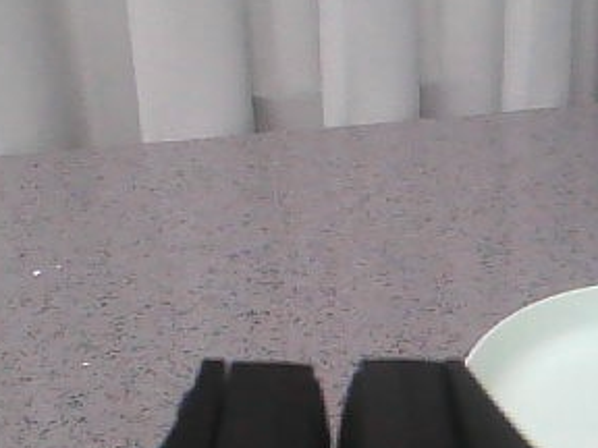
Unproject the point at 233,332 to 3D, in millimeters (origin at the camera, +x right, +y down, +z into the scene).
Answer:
(-32, 53, 500)

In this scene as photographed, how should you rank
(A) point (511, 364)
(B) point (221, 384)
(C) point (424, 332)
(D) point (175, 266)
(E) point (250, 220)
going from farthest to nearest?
(E) point (250, 220)
(D) point (175, 266)
(C) point (424, 332)
(A) point (511, 364)
(B) point (221, 384)

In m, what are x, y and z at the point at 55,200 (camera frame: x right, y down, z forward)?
(-0.157, -0.016, 0.663)

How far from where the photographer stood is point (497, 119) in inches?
28.57

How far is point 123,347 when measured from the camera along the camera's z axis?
1.634ft

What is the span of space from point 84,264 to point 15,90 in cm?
21.0

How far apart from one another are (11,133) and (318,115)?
8.80 inches

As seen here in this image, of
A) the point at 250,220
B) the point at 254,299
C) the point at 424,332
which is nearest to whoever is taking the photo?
the point at 424,332

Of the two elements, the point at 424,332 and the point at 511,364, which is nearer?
the point at 511,364

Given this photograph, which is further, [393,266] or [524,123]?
[524,123]

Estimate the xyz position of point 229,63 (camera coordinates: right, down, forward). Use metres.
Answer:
(-0.050, -0.116, 0.731)

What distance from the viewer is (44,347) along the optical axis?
505 millimetres

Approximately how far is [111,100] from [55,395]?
0.34 metres

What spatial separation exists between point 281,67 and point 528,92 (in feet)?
0.60

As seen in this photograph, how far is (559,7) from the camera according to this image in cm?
70.9

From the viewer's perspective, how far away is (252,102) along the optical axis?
0.76 metres

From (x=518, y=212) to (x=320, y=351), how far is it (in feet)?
0.57

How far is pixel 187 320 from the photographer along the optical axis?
1.686ft

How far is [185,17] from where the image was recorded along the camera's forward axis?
0.71 metres

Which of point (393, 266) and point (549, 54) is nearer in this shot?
point (393, 266)

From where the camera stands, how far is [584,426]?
0.41 metres

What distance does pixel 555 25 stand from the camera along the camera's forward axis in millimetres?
715

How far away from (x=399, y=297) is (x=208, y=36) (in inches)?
11.37
